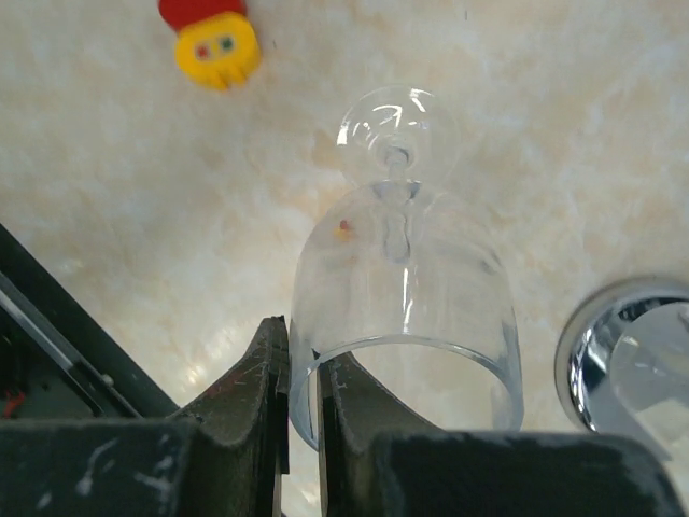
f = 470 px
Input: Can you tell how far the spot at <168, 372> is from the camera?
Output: 39.1cm
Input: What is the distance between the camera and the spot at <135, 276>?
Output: 38.6cm
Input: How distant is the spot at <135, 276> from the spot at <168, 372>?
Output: 8.7cm
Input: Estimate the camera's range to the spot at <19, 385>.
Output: 37.6cm
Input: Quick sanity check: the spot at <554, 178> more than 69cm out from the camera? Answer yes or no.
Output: no
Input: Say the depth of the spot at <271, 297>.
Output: 38.8cm
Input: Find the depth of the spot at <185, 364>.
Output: 39.1cm
